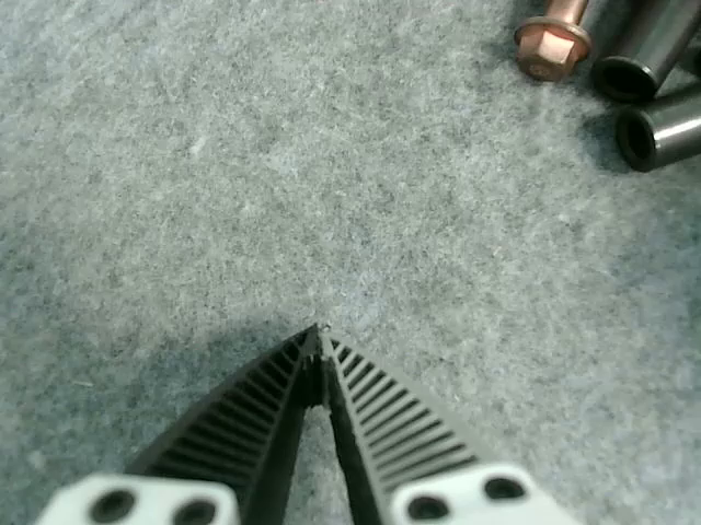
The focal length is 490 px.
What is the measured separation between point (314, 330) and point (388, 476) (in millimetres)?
56

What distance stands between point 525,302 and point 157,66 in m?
0.132

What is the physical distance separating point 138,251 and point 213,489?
95 millimetres

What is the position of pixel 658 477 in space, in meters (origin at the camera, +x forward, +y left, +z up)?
(0.125, -0.078, -0.054)

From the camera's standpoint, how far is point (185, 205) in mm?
148

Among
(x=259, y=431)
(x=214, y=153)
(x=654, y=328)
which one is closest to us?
(x=259, y=431)

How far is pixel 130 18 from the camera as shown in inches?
6.25

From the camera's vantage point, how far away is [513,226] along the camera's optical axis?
136 millimetres

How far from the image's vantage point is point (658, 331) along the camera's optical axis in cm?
12.9

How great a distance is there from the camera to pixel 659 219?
132 millimetres

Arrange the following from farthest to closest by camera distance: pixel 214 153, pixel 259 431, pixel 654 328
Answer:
1. pixel 214 153
2. pixel 654 328
3. pixel 259 431

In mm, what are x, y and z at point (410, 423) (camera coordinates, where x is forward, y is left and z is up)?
(90, -11, -29)

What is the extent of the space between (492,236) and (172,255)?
93 millimetres

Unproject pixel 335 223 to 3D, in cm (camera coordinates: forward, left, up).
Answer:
(14.2, 0.4, 1.1)

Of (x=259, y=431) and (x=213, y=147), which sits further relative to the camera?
(x=213, y=147)

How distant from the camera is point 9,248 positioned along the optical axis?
15.3cm

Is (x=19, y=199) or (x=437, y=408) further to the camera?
(x=19, y=199)

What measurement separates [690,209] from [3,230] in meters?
0.200

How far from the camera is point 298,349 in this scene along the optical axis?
0.389ft

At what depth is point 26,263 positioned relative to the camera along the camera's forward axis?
152 millimetres

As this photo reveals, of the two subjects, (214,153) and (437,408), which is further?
(214,153)

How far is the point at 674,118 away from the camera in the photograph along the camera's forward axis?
123 millimetres

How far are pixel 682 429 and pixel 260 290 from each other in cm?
11.7
